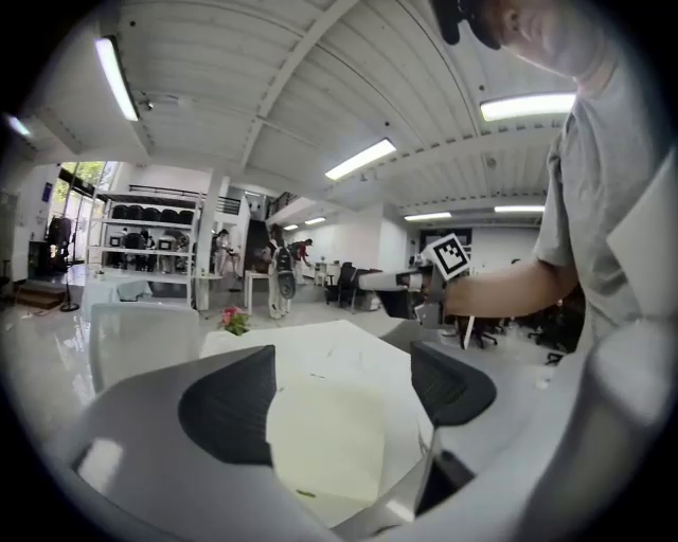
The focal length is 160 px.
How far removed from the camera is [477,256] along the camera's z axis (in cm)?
372.5

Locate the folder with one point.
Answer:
(327, 436)

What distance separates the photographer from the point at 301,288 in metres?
4.244

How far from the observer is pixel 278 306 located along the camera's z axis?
9.025 feet

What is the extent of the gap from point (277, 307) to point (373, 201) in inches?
141.64

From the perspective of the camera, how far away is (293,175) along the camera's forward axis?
3174 mm

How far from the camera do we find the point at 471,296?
237 mm

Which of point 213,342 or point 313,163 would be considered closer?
point 213,342

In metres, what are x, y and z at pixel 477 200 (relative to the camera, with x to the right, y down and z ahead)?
(3.061, -1.551, 2.802)

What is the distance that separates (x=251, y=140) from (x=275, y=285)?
7.931 ft

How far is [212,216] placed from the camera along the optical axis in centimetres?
245.6

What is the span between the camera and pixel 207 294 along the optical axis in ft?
7.996

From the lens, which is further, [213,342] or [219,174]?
[219,174]

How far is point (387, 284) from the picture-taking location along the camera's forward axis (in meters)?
0.253

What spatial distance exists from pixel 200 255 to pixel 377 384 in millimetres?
3410

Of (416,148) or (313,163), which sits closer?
(416,148)

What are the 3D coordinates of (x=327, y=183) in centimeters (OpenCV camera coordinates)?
(-36.2, -203.5, 351.1)

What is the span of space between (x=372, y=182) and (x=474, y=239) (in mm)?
3463
